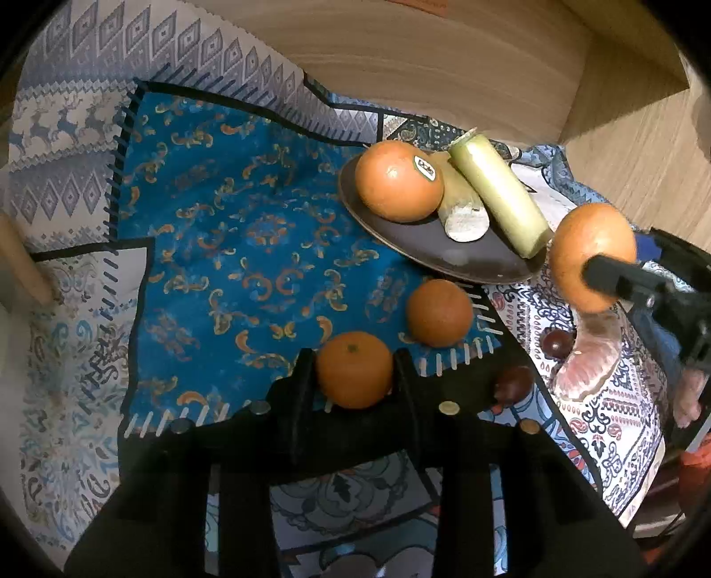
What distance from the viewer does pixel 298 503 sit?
76mm

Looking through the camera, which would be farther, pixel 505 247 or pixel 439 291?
pixel 505 247

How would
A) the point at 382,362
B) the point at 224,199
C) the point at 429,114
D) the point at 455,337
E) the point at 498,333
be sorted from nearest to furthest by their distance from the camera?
the point at 382,362, the point at 455,337, the point at 498,333, the point at 224,199, the point at 429,114

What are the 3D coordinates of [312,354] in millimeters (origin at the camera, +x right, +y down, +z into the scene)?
(-18, 28, 110)

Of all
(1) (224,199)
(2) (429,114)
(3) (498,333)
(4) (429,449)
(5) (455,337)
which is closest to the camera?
(4) (429,449)

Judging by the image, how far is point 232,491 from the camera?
4.3 centimetres

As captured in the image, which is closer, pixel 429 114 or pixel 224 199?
pixel 224 199

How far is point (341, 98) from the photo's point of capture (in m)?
0.248

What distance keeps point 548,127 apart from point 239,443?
0.572 meters

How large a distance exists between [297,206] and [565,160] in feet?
1.595

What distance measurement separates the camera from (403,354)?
0.354 feet

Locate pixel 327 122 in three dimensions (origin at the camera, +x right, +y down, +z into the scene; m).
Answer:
(-0.029, -0.170, 0.245)

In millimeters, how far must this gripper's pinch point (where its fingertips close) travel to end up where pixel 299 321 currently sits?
36

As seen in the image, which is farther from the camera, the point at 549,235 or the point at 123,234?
the point at 549,235

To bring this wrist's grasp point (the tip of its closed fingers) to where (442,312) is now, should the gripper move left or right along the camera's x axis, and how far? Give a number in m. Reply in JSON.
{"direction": "right", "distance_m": 0.043}

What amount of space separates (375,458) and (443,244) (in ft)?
0.500

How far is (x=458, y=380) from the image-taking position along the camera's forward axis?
13.0 cm

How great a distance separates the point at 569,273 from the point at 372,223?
127 mm

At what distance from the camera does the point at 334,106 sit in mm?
250

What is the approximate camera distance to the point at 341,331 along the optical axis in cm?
14.4

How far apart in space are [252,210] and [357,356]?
0.144 meters

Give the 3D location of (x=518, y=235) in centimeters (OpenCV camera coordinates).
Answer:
(12.2, -3.8, 17.5)

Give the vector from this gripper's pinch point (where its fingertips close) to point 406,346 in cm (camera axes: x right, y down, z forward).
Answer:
(2.7, -0.2, 1.2)

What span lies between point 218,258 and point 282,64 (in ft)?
0.511

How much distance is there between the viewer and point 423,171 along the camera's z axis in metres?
0.164

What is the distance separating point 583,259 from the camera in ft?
0.321

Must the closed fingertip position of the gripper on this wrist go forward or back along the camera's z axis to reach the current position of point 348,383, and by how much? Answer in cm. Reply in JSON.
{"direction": "back", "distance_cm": 3.2}
